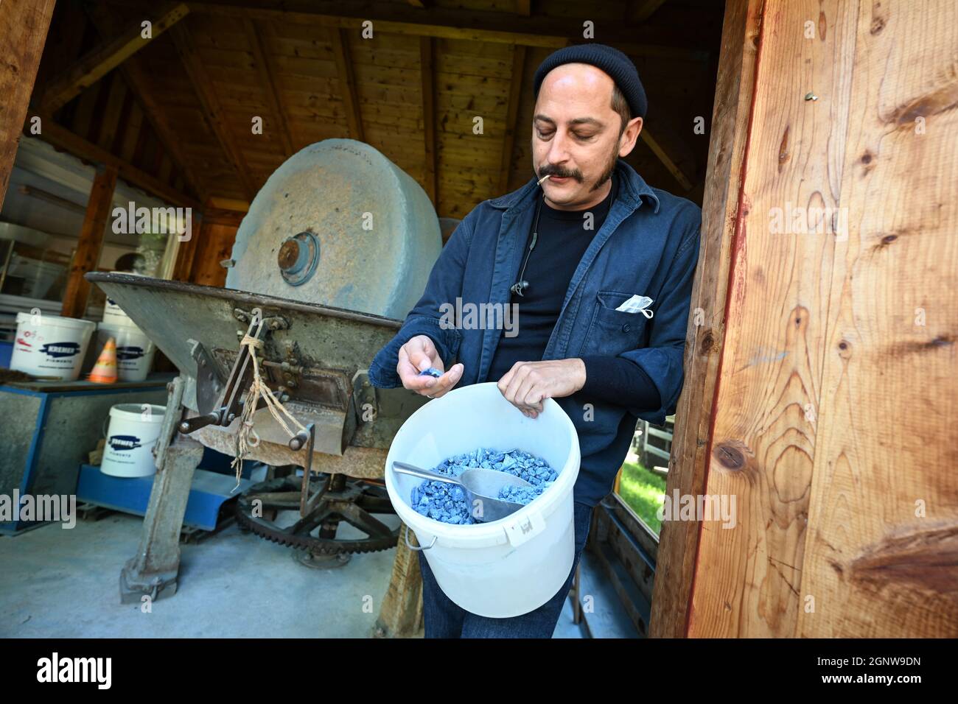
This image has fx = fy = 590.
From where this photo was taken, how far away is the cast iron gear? 234.1 cm
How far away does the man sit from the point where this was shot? 109.5 cm
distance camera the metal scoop 94.3 cm
